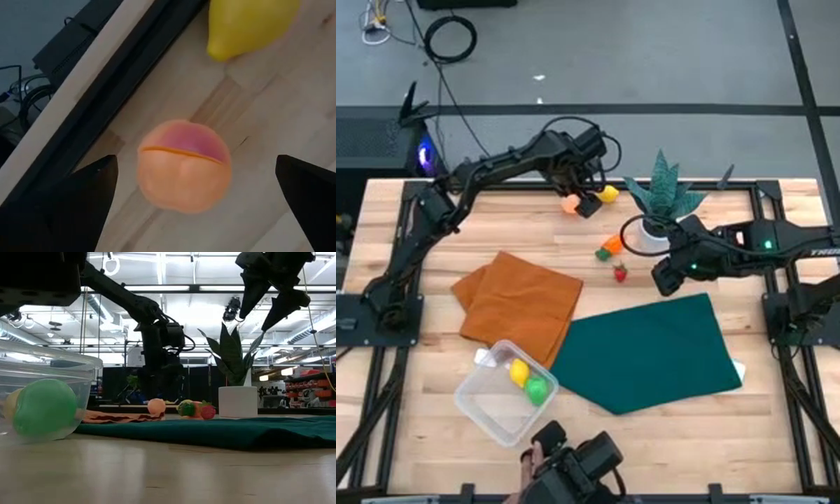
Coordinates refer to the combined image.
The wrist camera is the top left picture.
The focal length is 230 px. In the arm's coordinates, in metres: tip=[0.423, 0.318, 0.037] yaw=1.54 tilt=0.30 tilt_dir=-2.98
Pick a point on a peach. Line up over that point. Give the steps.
Peach: at (183, 164)
Going straight down, the gripper lands at: (198, 168)
Gap right in the image ≈ -0.008 m
Gap up in the image ≈ 0.002 m
Image right, in the arm's axes = (cos(yaw), sin(yaw)) = (cos(1.54), sin(1.54)) = (0.031, 1.000)
Image up, in the arm's axes = (-sin(yaw), cos(yaw)) = (-1.000, 0.031)
Move = gap right × image right + gap up × image up = -0.008 × (0.031, 1.000) + 0.002 × (-1.000, 0.031) = (-0.002, -0.008) m
Goal = tip + move = (0.423, 0.318) + (-0.002, -0.008) = (0.421, 0.310) m
Distance to move = √((-0.002)² + (-0.008)²) = 0.008 m
Lined up already (within 0.02 m)? 0.008 < 0.02, so yes
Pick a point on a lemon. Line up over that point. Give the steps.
Lemon: at (250, 24)
Going straight down, the gripper lands at: (198, 168)
Gap right in the image ≈ 0.026 m
Gap up in the image ≈ 0.072 m
Image right, in the arm's axes = (cos(yaw), sin(yaw)) = (cos(1.54), sin(1.54)) = (0.031, 1.000)
Image up, in the arm's axes = (-sin(yaw), cos(yaw)) = (-1.000, 0.031)
Move = gap right × image right + gap up × image up = 0.026 × (0.031, 1.000) + 0.072 × (-1.000, 0.031) = (-0.071, 0.028) m
Goal = tip + move = (0.423, 0.318) + (-0.071, 0.028) = (0.352, 0.346) m
Distance to move = √((-0.071)² + 0.028²) = 0.076 m
Lined up already (within 0.02 m)? 0.076 ≥ 0.02, so no
